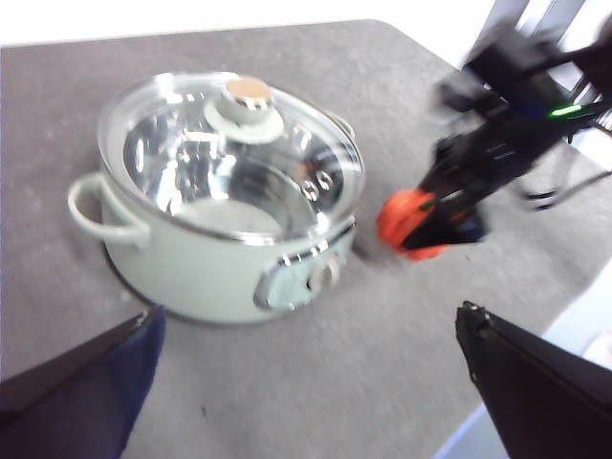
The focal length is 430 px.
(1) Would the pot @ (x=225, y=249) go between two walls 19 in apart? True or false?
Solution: True.
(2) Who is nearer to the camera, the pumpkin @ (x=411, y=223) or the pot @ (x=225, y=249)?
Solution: The pot sits closer.
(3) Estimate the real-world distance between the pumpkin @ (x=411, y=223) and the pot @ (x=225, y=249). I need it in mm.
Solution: Somewhere around 216 mm.
